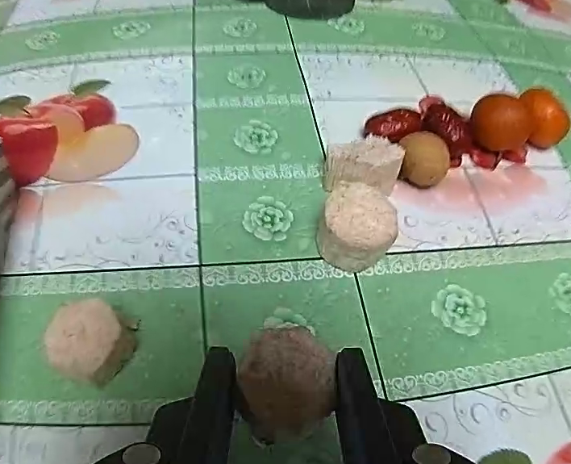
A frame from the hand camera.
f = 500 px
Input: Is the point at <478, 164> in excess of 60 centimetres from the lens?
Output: No.
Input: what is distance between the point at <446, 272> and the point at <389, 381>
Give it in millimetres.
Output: I get 55 millimetres.
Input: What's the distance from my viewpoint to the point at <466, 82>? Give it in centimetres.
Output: 27.9 centimetres, roughly.
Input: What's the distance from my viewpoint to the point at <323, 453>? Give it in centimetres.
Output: The camera is 14.6 centimetres from the point at <323, 453>.
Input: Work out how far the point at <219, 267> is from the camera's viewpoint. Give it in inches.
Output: About 7.4 inches.
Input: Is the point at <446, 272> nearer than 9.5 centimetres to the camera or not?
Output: No.
